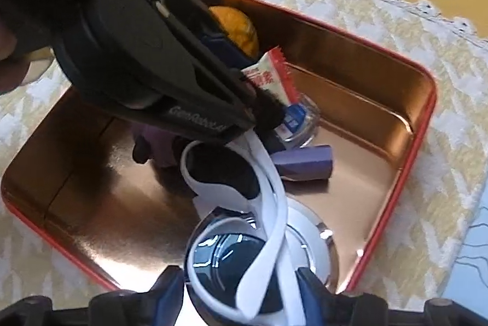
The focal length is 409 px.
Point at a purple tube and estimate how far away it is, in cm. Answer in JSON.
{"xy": [304, 162], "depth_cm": 22.4}
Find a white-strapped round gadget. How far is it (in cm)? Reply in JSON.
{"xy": [226, 262], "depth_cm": 16.2}
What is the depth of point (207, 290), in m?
0.16
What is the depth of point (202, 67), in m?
0.14
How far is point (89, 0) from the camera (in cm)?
9.7
